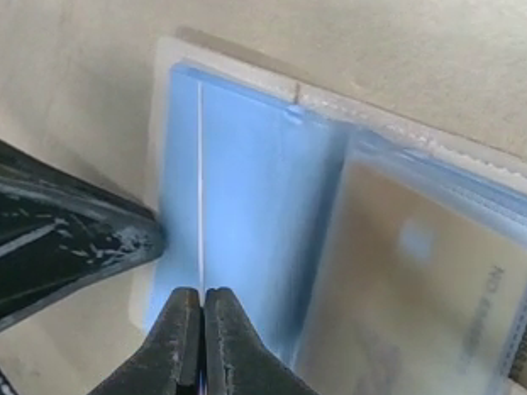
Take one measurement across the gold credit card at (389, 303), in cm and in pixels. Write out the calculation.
Real span ≈ 5.2 cm
Edges: (317, 278), (512, 347)
Span in pixels = √((512 - 317)² + (347 - 278)²) = 207 px
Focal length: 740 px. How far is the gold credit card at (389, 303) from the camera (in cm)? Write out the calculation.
Depth = focal length · real span / span in pixels = 740 · 5.2 / 207 = 18.6 cm
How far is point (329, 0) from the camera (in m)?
0.187
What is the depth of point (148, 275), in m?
0.261
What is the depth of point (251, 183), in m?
0.211
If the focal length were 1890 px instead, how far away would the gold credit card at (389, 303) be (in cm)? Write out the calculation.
Depth = focal length · real span / span in pixels = 1890 · 5.2 / 207 = 47.5 cm
